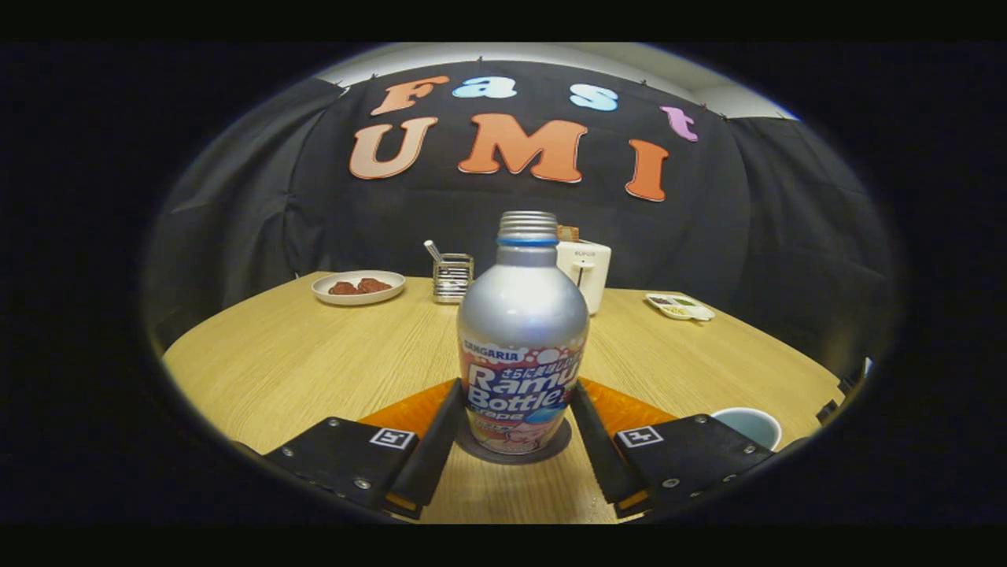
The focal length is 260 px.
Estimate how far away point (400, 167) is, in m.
0.740
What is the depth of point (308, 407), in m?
0.179
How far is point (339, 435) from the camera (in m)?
0.065
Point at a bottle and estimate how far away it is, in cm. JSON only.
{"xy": [522, 312], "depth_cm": 10.1}
